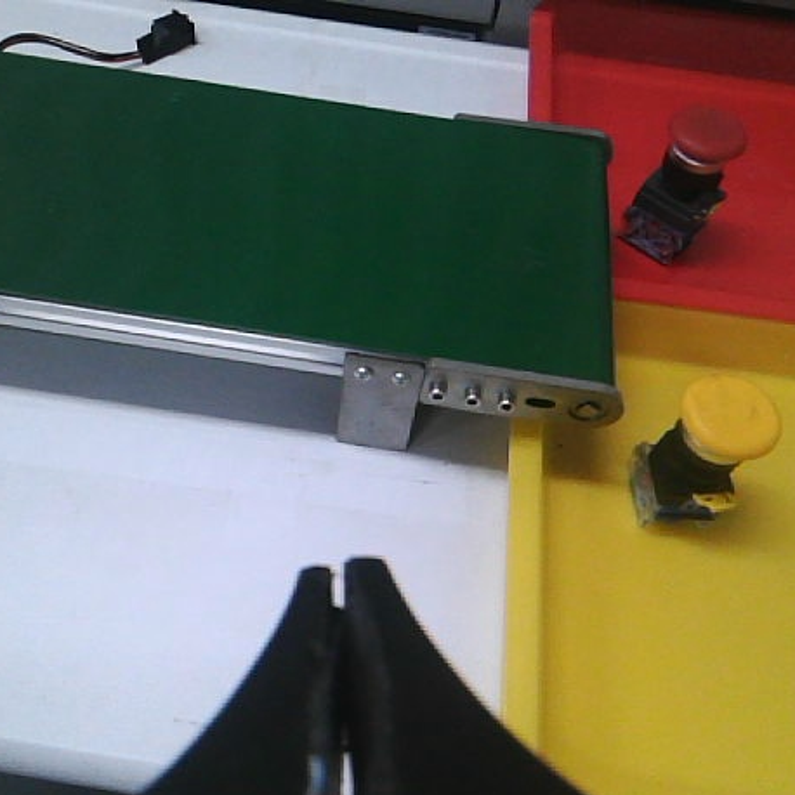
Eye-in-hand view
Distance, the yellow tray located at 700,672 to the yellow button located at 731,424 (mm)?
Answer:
103 mm
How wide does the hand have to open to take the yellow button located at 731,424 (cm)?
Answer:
3.6 cm
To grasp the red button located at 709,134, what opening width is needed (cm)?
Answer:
3.5 cm
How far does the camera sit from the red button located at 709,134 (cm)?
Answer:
41.7 cm
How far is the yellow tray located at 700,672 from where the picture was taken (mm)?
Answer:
349 mm
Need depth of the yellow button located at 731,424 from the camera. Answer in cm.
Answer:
32.8 cm
